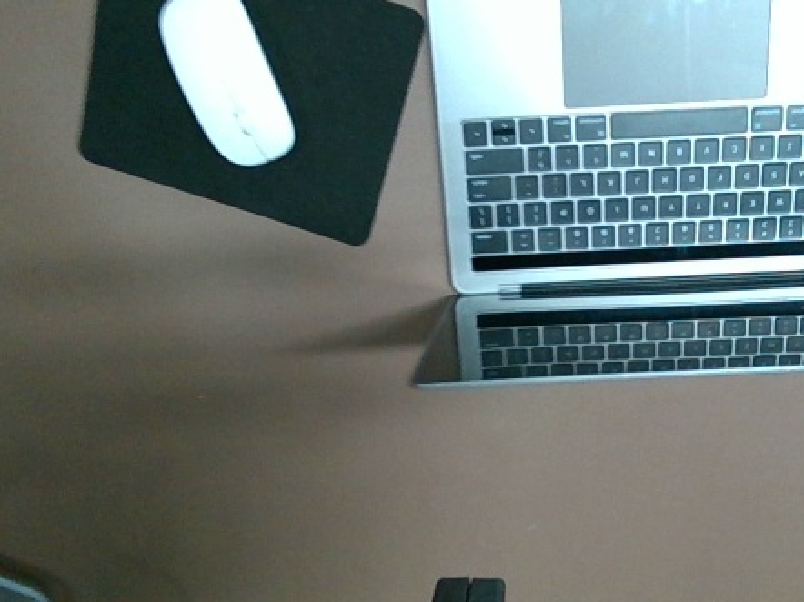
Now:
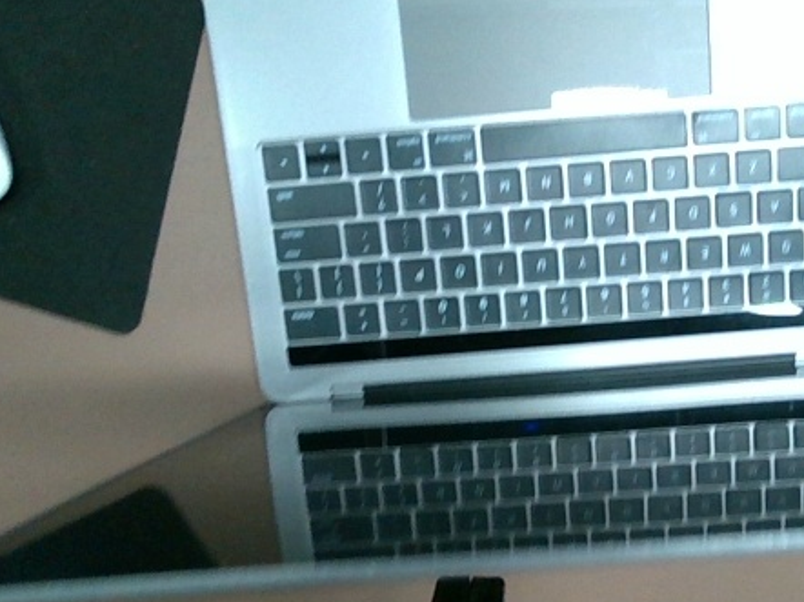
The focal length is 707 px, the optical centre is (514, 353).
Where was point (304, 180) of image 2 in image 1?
[490, 146]
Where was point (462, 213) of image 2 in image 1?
[594, 172]
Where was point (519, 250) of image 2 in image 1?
[630, 197]
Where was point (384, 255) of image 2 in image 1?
[540, 198]
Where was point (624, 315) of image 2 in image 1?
[696, 242]
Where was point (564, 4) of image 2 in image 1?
[673, 31]
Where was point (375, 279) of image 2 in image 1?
[533, 214]
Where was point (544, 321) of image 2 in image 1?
[643, 244]
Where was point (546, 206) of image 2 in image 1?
[650, 168]
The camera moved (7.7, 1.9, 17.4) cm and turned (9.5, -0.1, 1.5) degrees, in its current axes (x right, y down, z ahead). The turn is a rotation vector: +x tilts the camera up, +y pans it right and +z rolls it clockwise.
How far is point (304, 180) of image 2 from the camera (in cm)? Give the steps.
In image 1: (490, 146)
Lens distortion: small
With the camera's turn undone = (490, 146) rotated by (-9.5, 0.1, -1.5) degrees = (488, 269)
Disparity in x = 488 - 304 = 184 px
Pixels from centre = 488 - 514 = -26 px
Depth = (focal length * move right - pixels from centre * move ahead) / disparity = (707 * 7.7 - (-26) * 17.4) / 184 = (5443.9 - (-452.4)) / 184 = 5896.3 / 184 = 32.0 cm
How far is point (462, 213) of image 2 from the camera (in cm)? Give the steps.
In image 1: (594, 172)
Lens distortion: small
With the camera's turn undone = (594, 172) rotated by (-9.5, 0.1, -1.5) degrees = (590, 291)
Disparity in x = 590 - 462 = 128 px
Pixels from centre = 590 - 514 = 76 px
Depth = (focal length * move right - pixels from centre * move ahead) / disparity = (707 * 7.7 - 76 * 17.4) / 128 = (5443.9 - 1322.4) / 128 = 4121.5 / 128 = 32.2 cm
